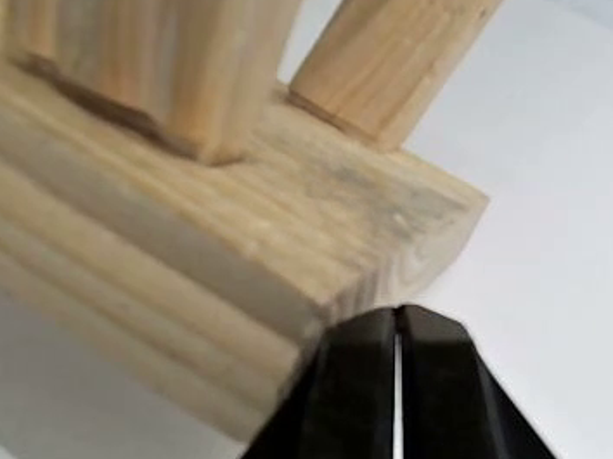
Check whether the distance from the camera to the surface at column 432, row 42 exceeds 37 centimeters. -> no
